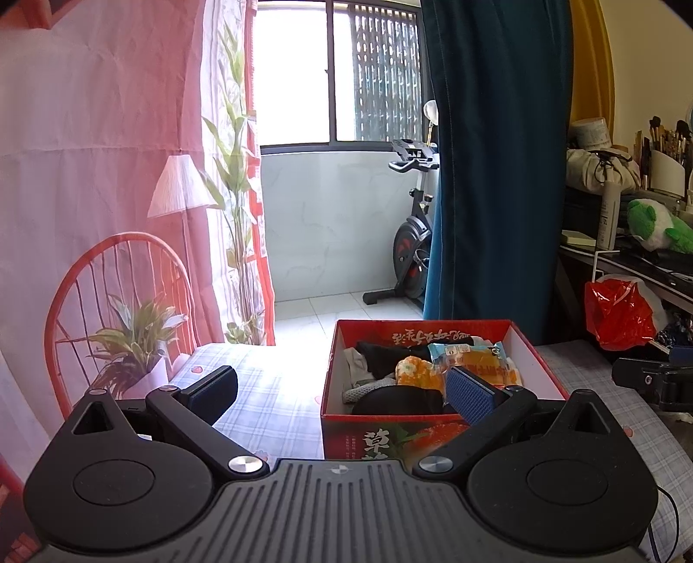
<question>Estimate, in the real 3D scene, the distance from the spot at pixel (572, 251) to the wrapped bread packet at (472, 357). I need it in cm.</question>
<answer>38.6 centimetres.</answer>
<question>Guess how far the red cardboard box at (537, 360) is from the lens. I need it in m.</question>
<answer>0.406 metres.</answer>
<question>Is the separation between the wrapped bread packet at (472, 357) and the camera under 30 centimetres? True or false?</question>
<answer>False.</answer>
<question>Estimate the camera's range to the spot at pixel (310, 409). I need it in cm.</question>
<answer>51.5 centimetres.</answer>
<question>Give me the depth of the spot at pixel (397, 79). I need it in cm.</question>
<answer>204.4 centimetres.</answer>
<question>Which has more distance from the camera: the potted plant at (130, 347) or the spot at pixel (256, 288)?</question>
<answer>The spot at pixel (256, 288).</answer>
